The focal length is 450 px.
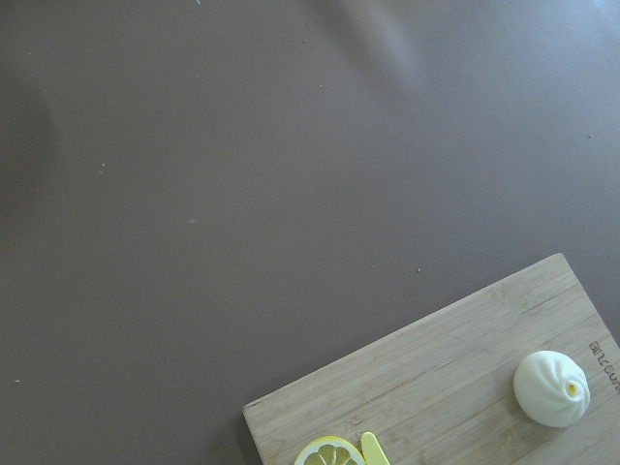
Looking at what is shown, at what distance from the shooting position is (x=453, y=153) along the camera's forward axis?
0.47 m

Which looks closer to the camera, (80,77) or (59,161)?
(59,161)

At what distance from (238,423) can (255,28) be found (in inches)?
15.13

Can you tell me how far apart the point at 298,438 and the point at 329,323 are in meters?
0.09

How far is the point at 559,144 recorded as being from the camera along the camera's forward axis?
50.1 centimetres

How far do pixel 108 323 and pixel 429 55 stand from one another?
1.404 feet

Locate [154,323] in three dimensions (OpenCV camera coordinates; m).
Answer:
(-0.124, 0.070, 0.358)

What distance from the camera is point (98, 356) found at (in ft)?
1.12

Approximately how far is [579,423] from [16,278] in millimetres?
474

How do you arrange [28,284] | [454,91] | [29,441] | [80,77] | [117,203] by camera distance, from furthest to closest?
[454,91], [80,77], [117,203], [28,284], [29,441]

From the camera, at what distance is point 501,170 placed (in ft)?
1.55

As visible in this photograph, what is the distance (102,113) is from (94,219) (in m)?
0.10

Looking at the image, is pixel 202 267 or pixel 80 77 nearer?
pixel 202 267

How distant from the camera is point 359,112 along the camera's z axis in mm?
464

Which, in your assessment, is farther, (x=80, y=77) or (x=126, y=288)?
(x=80, y=77)

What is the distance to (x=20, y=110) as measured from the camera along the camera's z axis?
0.40m

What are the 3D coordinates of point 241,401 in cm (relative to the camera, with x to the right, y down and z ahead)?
(-5.4, 13.0, 35.1)

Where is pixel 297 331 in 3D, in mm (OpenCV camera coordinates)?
(-11, 81, 377)

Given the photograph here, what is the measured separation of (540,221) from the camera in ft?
1.51

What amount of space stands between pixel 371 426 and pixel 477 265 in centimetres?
18.3

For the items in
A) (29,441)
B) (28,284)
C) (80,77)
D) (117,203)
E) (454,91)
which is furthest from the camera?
(454,91)

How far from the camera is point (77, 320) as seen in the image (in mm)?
348

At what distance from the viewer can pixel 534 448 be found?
364 millimetres
